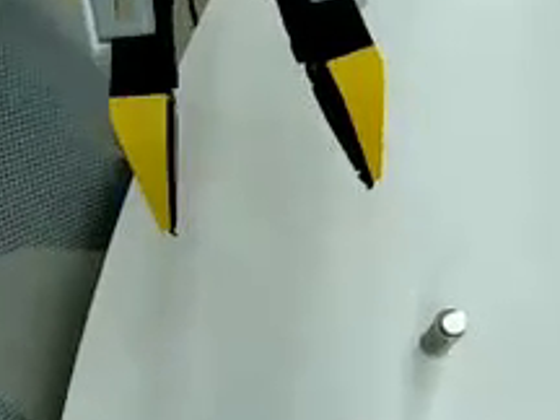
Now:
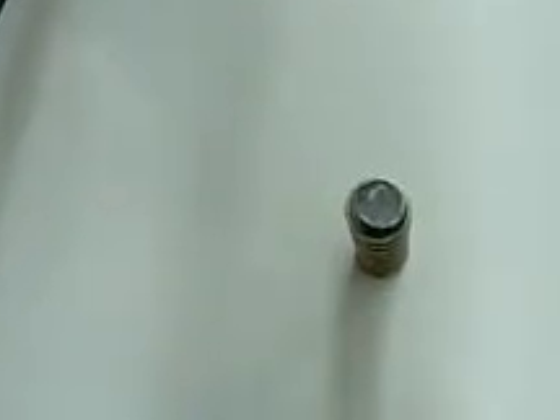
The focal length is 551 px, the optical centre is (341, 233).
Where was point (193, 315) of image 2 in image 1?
[316, 369]
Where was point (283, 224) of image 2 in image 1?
[375, 318]
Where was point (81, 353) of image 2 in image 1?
[235, 391]
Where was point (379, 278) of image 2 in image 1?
[431, 354]
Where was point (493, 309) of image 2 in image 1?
[496, 375]
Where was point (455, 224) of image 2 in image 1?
[476, 324]
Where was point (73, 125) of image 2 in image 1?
[226, 236]
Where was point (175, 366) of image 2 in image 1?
[302, 401]
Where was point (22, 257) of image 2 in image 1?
[187, 324]
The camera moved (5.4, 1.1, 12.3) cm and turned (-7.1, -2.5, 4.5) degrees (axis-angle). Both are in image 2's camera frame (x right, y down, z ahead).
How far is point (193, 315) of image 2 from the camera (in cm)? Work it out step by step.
In image 1: (316, 369)
Lens distortion: small
Without the rotation = (316, 369) rotated by (7.1, 2.5, -4.5) degrees = (348, 299)
Disparity in x = 348 - 193 = 155 px
Pixels from centre = 348 - 341 = 7 px
Depth = (focal length * move right - pixels from centre * move ahead) / disparity = (551 * 5.4 - 7 * 12.3) / 155 = (2975.4 - 86.1) / 155 = 2889.3 / 155 = 18.6 cm
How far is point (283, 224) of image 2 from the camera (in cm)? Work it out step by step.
In image 1: (375, 318)
Lens distortion: small
Without the rotation = (375, 318) rotated by (7.1, 2.5, -4.5) degrees = (403, 245)
Disparity in x = 403 - 283 = 120 px
Pixels from centre = 403 - 341 = 62 px
Depth = (focal length * move right - pixels from centre * move ahead) / disparity = (551 * 5.4 - 62 * 12.3) / 120 = (2975.4 - 762.6) / 120 = 2212.8 / 120 = 18.4 cm
